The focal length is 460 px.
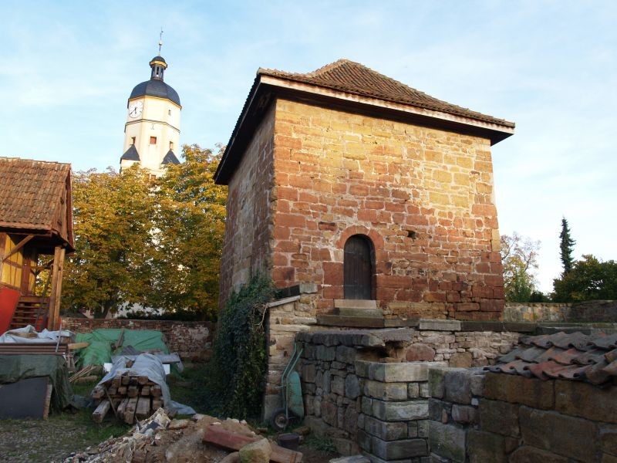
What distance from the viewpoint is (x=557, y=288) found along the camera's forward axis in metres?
20.5

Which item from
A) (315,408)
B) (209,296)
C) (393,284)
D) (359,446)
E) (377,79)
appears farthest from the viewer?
(209,296)

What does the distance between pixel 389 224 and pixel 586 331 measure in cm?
395

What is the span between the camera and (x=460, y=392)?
3.45m

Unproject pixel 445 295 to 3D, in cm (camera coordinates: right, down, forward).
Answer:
(286, 134, 966)

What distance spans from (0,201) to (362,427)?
12.3m

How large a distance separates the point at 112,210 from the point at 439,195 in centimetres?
1711

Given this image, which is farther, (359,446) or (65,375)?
(65,375)

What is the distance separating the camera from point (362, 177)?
9484 mm

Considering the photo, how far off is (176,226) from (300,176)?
14.7 meters

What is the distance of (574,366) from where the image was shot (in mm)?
2641

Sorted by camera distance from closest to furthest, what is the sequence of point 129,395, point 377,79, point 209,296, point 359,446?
point 359,446
point 129,395
point 377,79
point 209,296

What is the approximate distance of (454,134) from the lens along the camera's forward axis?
10.5 meters

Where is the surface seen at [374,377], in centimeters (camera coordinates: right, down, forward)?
(67, 149, 471)

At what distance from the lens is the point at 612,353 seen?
7.93ft

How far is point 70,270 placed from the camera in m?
20.9

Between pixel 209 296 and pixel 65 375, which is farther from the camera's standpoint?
pixel 209 296

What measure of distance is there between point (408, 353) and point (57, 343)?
26.1 ft

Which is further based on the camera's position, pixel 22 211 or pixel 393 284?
pixel 22 211

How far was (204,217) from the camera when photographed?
22.3 metres

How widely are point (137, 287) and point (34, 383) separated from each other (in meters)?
13.6

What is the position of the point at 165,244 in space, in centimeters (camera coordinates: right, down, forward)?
(-681, 61, 2202)

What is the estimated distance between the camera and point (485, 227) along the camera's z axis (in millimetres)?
10336
